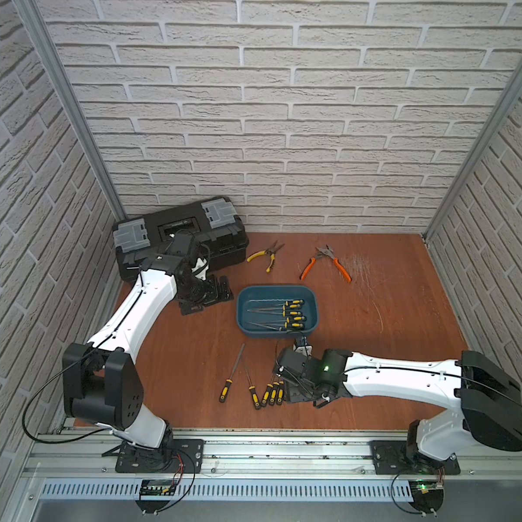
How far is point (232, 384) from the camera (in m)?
0.865
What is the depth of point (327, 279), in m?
1.100
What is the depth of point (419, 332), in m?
0.975
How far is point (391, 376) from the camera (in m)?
0.529
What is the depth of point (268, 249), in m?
1.169
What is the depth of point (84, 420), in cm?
45.8
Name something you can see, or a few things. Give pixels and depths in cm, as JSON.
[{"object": "leftmost flat file", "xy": [224, 394], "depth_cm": 84.0}, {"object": "yellow handled pliers", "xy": [272, 249], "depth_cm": 117.3}, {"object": "orange handled pliers", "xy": [321, 253], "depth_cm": 116.3}, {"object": "aluminium base rail", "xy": [254, 467], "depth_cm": 74.6}, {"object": "black plastic toolbox", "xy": [138, 240], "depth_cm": 96.1}]
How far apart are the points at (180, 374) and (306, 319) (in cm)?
40.4
